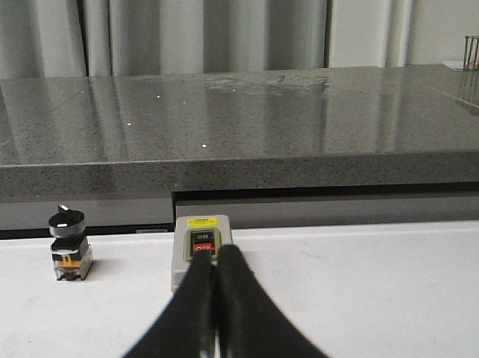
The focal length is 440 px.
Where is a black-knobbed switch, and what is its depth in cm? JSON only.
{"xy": [69, 243], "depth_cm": 44.2}
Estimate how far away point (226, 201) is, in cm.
54.6
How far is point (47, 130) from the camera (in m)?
0.654
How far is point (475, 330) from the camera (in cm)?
37.7
